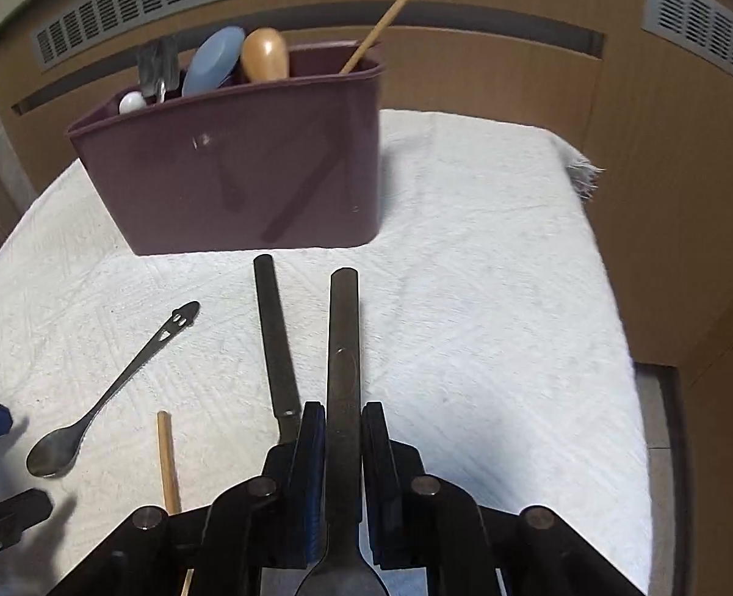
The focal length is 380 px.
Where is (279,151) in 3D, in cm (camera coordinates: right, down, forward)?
(-4.2, -7.3, 17.3)

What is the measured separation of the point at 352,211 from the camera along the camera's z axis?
20.3 cm

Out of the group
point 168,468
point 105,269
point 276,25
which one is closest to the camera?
point 168,468

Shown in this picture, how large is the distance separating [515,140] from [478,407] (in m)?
0.272

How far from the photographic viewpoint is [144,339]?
18.4 cm

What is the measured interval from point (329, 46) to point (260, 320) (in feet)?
0.556

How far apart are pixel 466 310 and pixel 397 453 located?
111 mm

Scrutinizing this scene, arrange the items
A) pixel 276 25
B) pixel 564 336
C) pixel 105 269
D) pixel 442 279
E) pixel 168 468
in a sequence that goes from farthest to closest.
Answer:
1. pixel 276 25
2. pixel 105 269
3. pixel 442 279
4. pixel 564 336
5. pixel 168 468

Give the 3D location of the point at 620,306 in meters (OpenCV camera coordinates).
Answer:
(0.418, 0.009, 0.515)

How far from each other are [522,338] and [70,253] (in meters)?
0.337

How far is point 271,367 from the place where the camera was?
168 millimetres

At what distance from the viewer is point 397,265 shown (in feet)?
0.690

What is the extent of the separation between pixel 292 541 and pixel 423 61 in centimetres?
39.6

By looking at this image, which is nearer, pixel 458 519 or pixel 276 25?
pixel 458 519

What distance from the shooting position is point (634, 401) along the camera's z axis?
0.149 meters

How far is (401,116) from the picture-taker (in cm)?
35.0

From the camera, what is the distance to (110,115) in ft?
0.620

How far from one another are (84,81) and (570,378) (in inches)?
25.87

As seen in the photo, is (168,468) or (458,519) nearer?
(458,519)

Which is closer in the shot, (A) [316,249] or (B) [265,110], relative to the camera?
(B) [265,110]

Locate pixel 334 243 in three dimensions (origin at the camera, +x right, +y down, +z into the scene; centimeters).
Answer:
(-1.9, -3.2, 22.0)

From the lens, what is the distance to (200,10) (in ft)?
0.965

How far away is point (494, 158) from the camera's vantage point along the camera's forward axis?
0.952ft
